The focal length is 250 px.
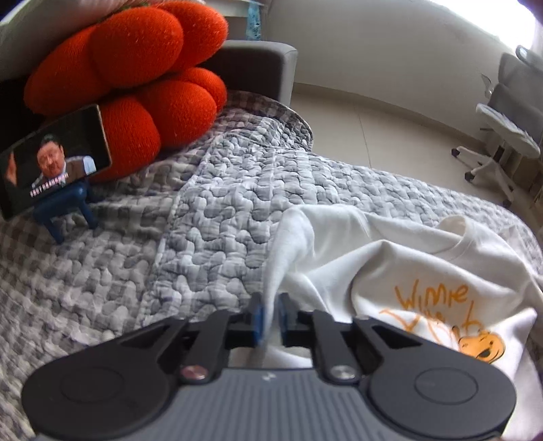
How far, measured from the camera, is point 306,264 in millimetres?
185

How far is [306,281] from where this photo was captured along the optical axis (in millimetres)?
170

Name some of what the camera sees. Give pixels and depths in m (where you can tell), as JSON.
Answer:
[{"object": "grey quilted bedspread", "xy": [221, 217], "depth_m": 0.239}, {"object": "grey office chair", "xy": [509, 129]}, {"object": "tiled floor", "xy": [390, 135], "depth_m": 1.422}, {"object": "white T-shirt", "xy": [400, 271], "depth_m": 0.180}, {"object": "orange knotted cushion", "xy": [135, 78], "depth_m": 0.249}, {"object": "blue stand", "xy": [63, 203], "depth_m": 0.207}]

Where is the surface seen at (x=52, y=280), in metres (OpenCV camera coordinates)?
(-0.238, 0.045, 0.201)

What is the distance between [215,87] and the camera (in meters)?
0.374

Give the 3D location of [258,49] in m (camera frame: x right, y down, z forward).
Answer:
(-0.019, -0.385, 0.411)

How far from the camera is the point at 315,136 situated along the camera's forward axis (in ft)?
4.238

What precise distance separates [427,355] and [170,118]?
0.361 metres

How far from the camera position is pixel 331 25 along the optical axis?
4.320 ft

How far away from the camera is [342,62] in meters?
1.521

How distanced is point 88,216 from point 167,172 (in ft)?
0.383

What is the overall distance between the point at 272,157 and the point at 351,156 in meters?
0.978

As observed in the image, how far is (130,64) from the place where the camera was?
219 millimetres

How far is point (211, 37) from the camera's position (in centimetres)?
27.8

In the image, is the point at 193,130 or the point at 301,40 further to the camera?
the point at 301,40

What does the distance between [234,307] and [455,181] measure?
1532 millimetres

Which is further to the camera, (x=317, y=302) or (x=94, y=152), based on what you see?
(x=94, y=152)

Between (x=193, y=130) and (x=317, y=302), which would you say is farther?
(x=193, y=130)
